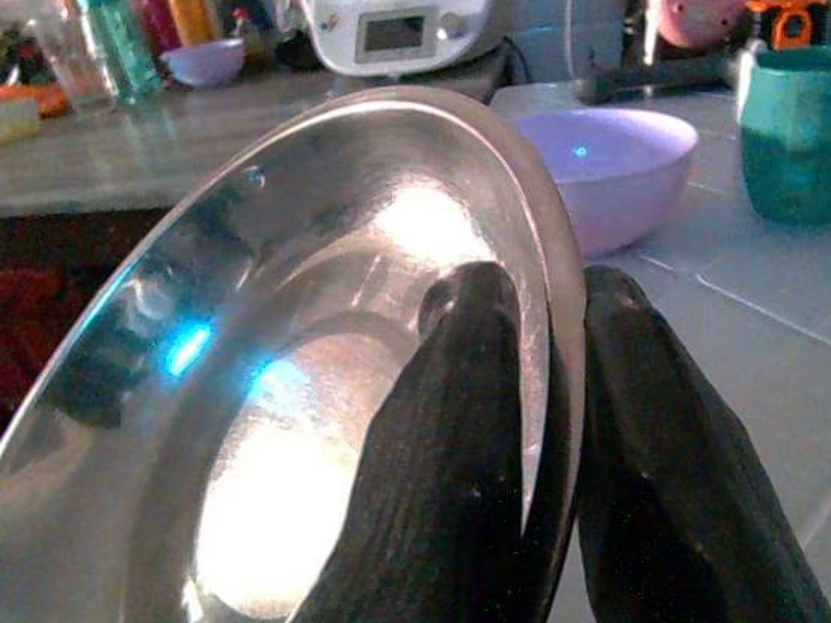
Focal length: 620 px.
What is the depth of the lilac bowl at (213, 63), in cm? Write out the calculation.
Physical size ≈ 11.9 cm
Endpoints: (171, 72), (243, 57)
Apparent size = √((243 - 171)² + (72 - 57)²) = 74 px
Distance from the camera = focal length · physical size / apparent size = 620 · 11.9 / 74 = 99.7 cm
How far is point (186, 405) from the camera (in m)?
0.176
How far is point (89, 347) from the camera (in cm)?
17.3
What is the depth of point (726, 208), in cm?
38.5
